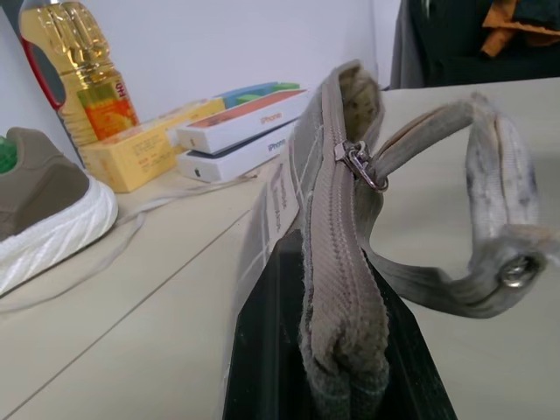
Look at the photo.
Q1. What's the z-distance of the grid pouch @ (337, 227) from the camera? Roughly is fine. Answer in a sentence.
A1. In this image, the depth of the grid pouch @ (337, 227) is roughly 67 millimeters.

Q2. What's the depth to point (251, 333)? Roughly is fine. Tell me briefly.
A2. Point (251, 333) has a depth from the camera of 63 millimeters.

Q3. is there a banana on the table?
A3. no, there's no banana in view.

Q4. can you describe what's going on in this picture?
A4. a black gripper is up against a zippered fabric pouch with a wrist strap, on a pale tabletop. behind it are some boxes, a bottle of golden liquid and part of a shoe, with a plain wall at the back.

Q5. How distant is point (251, 333) from the grid pouch @ (337, 227)? Roughly is fine. Answer in a sentence.
A5. distance from the grid pouch @ (337, 227) to point (251, 333) is roughly 25 millimeters

Q6. Checking: how far is point (305, 157) from my camera right now? Roughly is fine. Tell me briefly.
A6. The camera is separated from point (305, 157) by 117 millimeters.

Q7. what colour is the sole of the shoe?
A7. white

